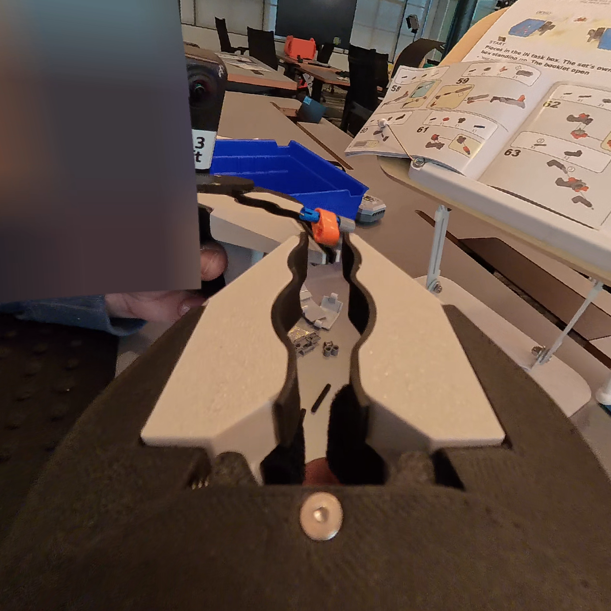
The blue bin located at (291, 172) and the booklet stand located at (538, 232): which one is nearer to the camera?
the booklet stand

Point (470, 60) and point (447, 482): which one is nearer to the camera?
point (447, 482)

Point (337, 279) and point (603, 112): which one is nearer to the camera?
point (603, 112)

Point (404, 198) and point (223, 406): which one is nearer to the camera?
point (223, 406)

